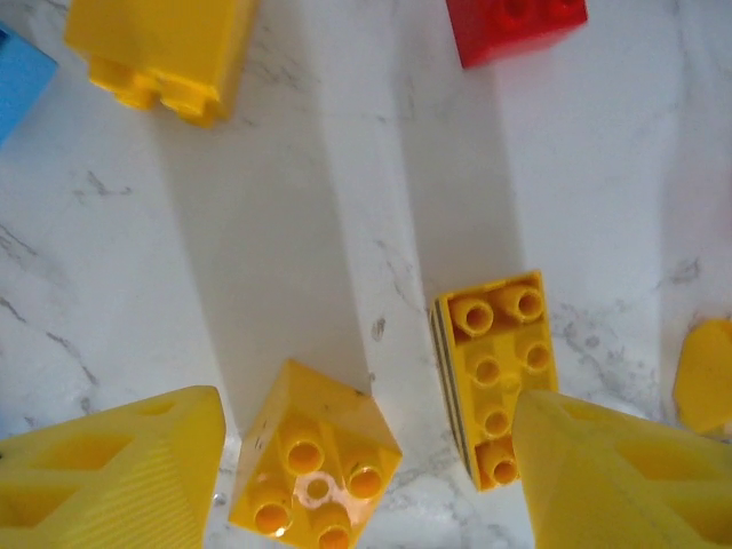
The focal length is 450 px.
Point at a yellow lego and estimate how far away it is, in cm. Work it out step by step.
Location: (492, 334)
Edge pixels: (444, 393), (555, 372)
Apparent span = √((555 − 444)² + (393 − 372)²) = 113 px
Real span ≈ 3.4 cm
Depth = focal length × real span ÷ apparent span = 450 × 3.4 ÷ 113 = 13.5 cm
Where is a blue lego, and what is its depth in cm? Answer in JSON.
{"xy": [26, 69], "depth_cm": 10.6}
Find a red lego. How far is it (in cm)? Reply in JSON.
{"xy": [492, 29], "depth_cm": 12.1}
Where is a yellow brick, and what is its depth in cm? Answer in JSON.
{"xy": [176, 52], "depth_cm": 9.6}
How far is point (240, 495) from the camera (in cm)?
10.3
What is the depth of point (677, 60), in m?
0.153
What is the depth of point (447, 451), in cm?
15.4
